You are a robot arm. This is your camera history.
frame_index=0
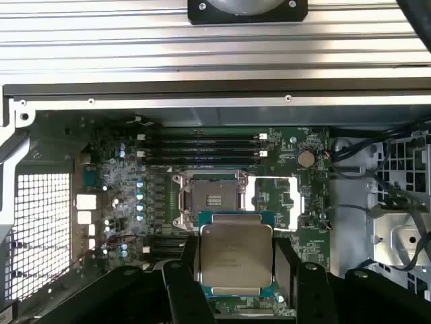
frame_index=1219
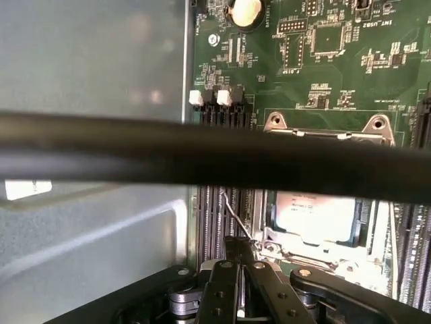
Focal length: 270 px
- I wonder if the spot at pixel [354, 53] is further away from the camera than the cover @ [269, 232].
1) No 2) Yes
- 1
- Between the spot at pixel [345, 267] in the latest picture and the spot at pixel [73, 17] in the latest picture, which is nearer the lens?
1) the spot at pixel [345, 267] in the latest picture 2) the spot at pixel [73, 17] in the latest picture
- 2
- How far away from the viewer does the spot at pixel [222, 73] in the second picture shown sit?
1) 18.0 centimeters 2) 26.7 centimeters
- 1
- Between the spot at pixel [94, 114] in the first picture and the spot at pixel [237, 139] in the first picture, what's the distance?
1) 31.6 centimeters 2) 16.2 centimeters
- 2
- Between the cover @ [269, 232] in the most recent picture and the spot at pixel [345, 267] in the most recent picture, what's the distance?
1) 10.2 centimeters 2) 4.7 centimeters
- 2
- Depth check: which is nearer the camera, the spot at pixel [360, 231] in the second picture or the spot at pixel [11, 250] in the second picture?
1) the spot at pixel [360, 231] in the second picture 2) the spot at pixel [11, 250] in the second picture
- 2
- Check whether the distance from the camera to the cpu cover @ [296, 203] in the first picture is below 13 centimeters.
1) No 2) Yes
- 1
